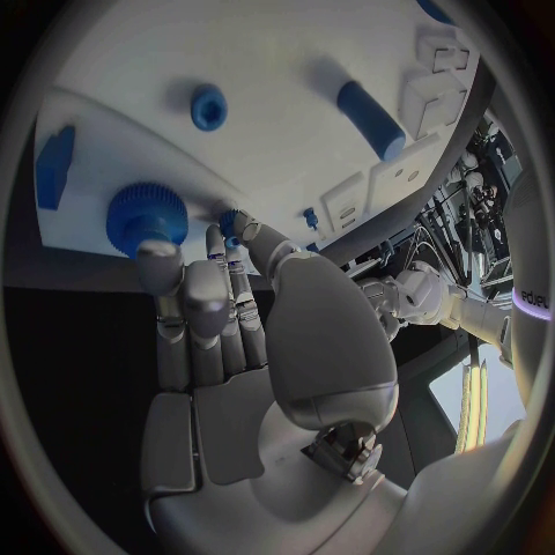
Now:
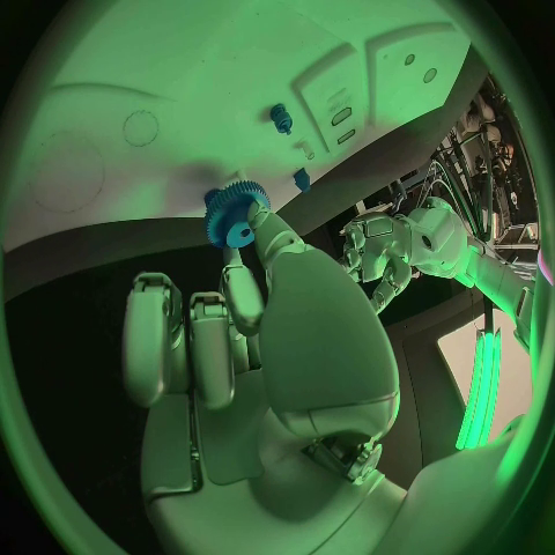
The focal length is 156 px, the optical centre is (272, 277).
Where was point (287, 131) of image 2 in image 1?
[314, 227]
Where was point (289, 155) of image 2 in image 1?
[307, 234]
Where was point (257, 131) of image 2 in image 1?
[292, 222]
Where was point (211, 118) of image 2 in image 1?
[269, 213]
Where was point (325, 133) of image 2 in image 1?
[335, 223]
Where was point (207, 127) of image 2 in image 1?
[265, 218]
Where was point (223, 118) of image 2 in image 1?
[276, 214]
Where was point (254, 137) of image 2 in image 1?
[290, 225]
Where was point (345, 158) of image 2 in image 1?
[345, 234]
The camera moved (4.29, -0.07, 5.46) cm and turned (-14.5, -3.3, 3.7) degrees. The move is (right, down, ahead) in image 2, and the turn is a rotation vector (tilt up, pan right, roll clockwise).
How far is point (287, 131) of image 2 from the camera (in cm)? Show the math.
In image 1: (314, 227)
Lens distortion: too large to triangulate
Depth by eye: about 9.9 cm
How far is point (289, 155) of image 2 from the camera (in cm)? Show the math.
In image 1: (307, 234)
Lens distortion: too large to triangulate
Depth by eye: about 15.9 cm
